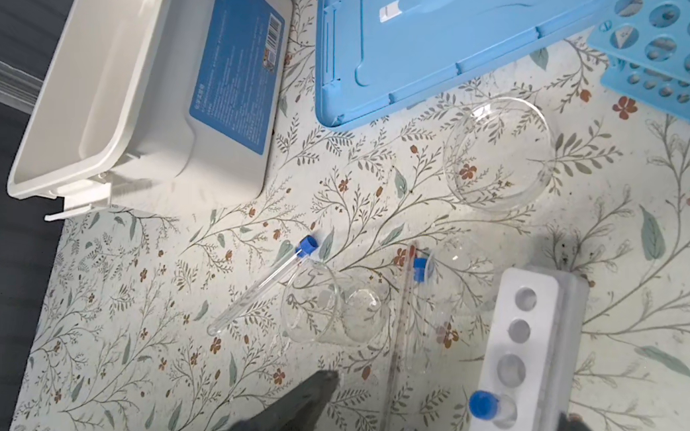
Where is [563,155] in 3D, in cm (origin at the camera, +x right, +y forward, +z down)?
(16.7, 31.8, -4.3)

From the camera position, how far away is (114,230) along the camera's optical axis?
745 millimetres

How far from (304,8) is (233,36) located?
132 mm

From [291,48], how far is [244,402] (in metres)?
0.40

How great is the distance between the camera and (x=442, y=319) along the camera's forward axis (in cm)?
34.8

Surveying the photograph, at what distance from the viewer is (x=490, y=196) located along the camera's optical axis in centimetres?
34.9

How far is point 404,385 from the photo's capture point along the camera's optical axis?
14.00 inches

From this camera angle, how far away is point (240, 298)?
501 mm

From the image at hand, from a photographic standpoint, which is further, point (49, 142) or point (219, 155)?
point (49, 142)

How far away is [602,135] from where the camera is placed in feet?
0.99

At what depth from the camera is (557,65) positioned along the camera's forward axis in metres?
0.34

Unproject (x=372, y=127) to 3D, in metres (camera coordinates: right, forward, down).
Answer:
(0.030, 0.455, -0.085)

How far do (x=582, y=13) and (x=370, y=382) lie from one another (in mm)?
333

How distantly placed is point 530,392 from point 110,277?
2.083ft

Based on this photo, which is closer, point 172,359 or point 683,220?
point 683,220

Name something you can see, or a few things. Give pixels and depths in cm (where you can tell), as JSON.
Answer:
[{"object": "clear round dish", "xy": [496, 153]}, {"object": "small white tube rack", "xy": [523, 346], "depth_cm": 25.7}, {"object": "thin glass rod", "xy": [394, 372]}]

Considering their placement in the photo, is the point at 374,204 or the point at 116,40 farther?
the point at 116,40

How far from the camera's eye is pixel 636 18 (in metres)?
0.25
